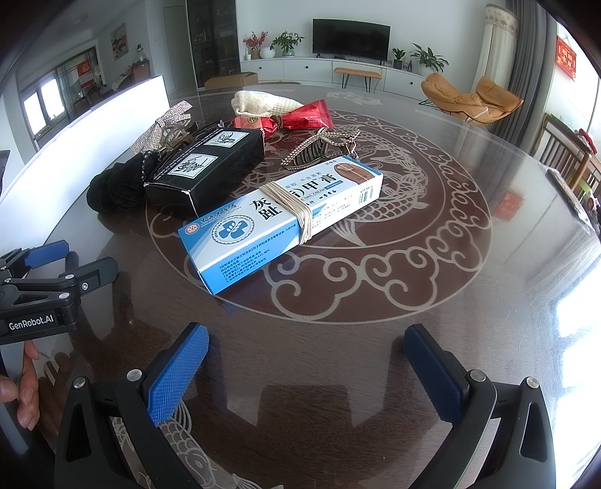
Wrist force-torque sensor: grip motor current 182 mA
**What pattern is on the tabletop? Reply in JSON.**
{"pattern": "light swirls and a fish-like design inside a circle"}

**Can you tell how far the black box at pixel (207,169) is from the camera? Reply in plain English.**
That's 14.9 cm.

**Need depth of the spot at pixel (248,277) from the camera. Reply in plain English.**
13.6 cm.

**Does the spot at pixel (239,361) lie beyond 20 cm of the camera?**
No.

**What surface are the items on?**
A glossy dark brown table

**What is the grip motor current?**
182 mA

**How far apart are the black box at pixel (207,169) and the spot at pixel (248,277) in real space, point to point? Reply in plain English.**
I'd say 8.5 cm.

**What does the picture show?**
Black grippers with blue pads reach toward a glossy round table holding a blue and white box, a black box, and some bundled items, with a living room behind.

